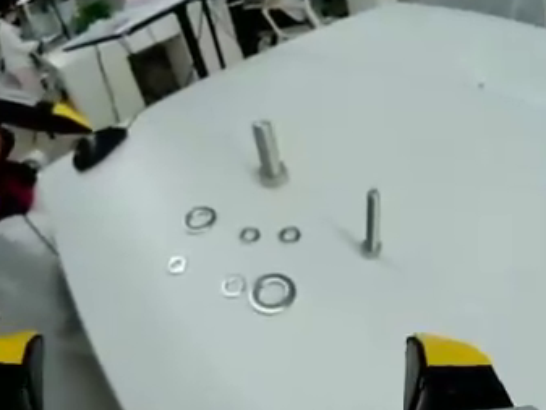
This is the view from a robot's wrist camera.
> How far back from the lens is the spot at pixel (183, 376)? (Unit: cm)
20.8 cm.
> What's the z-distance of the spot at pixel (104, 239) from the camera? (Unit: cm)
33.2 cm.
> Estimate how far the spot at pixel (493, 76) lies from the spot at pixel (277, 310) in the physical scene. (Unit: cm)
51.0 cm.
